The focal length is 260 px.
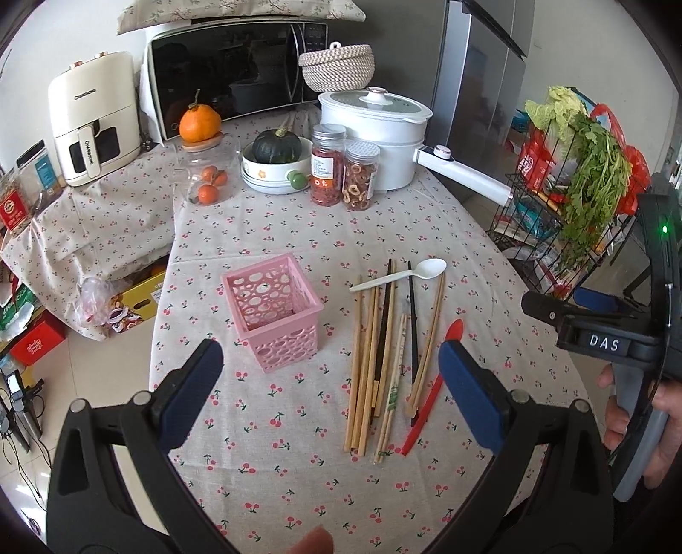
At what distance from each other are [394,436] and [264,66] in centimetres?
73.7

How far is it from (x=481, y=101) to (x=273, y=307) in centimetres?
86.3

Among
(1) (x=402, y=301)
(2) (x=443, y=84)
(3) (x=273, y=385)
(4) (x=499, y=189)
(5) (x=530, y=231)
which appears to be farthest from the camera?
(2) (x=443, y=84)

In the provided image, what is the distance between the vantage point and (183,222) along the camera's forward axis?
0.435 metres

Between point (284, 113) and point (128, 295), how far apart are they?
25.96 inches

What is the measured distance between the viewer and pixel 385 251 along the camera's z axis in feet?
1.365

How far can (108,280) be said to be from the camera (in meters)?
0.473

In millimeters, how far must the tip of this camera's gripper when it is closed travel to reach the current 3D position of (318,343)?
183

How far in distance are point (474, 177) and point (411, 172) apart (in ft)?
0.459

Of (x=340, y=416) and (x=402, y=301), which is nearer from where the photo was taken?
(x=340, y=416)

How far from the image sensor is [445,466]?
0.199 m

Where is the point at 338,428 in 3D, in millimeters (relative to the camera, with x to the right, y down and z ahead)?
(9, 167, 236)

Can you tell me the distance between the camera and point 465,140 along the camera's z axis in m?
0.687

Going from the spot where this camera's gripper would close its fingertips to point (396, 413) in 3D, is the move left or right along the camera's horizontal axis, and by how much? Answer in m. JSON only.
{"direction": "right", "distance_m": 0.073}

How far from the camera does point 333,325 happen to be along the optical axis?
1.057 feet

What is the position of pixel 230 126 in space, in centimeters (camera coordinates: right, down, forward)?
(-25.0, -35.7, 55.9)

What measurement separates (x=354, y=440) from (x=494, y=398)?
20.5 cm

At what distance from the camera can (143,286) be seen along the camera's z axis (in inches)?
22.01

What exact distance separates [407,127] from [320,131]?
0.159 meters

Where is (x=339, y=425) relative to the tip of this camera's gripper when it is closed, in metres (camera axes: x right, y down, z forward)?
(0.011, 0.130, 0.108)

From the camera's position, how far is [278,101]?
568 millimetres

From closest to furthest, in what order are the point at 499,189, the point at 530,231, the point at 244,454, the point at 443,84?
1. the point at 244,454
2. the point at 499,189
3. the point at 530,231
4. the point at 443,84

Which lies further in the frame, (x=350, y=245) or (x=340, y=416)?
(x=350, y=245)

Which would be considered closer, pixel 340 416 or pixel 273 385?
pixel 340 416

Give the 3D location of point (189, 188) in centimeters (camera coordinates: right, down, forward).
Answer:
(-27.9, -15.9, 45.1)

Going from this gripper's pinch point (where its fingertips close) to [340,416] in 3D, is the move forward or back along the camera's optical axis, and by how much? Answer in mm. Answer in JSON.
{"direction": "forward", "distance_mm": 115}

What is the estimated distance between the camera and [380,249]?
419mm
